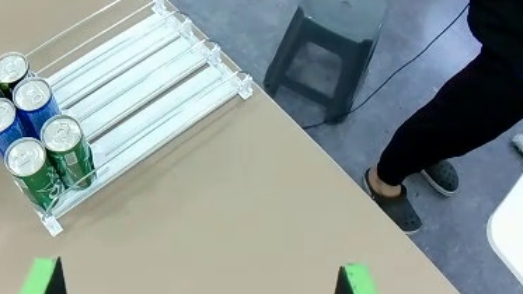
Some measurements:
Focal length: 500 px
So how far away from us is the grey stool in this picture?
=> 1.490 metres
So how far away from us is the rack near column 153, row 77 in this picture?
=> 0.805 metres
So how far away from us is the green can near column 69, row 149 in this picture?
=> 0.597 metres
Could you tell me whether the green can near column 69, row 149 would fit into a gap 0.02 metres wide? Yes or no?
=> no
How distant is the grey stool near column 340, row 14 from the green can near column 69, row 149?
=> 1.148 metres
